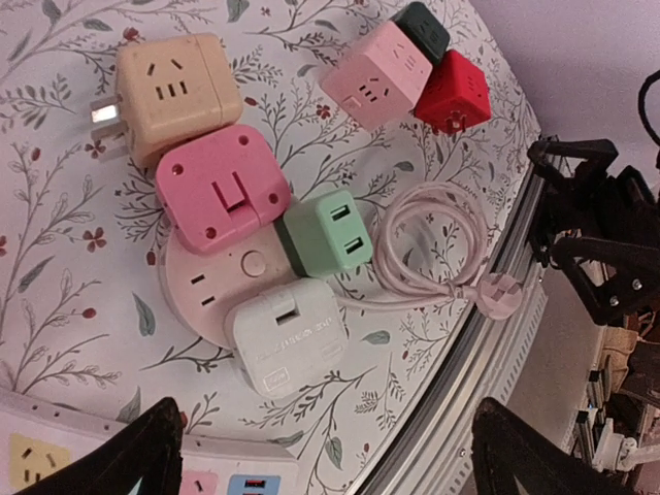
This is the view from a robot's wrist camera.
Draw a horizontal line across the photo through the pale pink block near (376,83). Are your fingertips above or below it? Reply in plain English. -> In the photo, the fingertips are below the pale pink block near (376,83).
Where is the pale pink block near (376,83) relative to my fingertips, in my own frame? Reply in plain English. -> 36 mm to the right, 93 mm up and 206 mm forward to get there.
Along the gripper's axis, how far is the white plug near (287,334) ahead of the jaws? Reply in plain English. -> Something like 84 mm.
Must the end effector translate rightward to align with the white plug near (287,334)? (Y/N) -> N
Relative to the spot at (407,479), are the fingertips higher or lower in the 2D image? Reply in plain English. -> In the 2D image, the fingertips appear higher than the spot at (407,479).
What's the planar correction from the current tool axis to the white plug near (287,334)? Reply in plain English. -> Aligning the claw with the white plug near (287,334) in the tool frame takes 22 mm to the left and 35 mm down.
